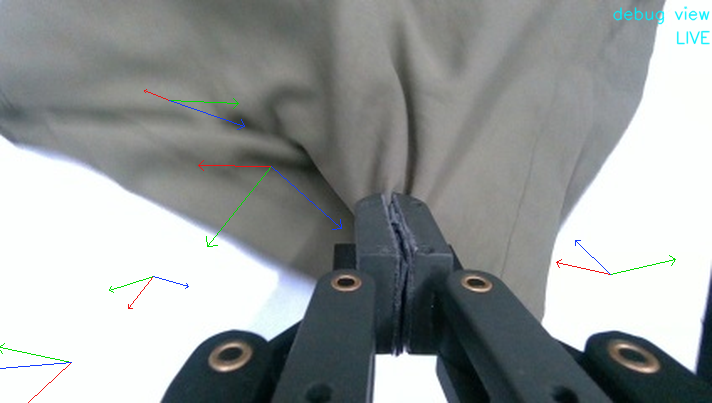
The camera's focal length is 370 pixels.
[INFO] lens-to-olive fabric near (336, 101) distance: 128 mm
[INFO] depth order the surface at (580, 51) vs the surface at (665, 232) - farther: the surface at (580, 51)
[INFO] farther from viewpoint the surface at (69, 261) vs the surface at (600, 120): the surface at (600, 120)
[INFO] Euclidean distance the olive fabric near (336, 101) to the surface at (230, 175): 48 mm
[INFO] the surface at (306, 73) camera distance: 131 mm
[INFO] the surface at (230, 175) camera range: 137 mm
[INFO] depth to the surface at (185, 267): 134 mm
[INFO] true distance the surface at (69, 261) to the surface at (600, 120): 231 mm
